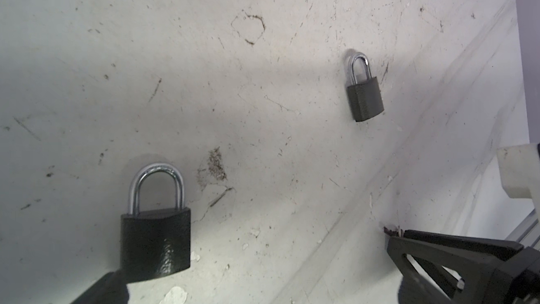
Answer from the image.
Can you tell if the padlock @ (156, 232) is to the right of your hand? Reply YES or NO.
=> NO
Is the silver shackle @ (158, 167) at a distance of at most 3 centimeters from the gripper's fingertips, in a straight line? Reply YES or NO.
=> NO
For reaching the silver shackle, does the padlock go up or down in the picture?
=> up
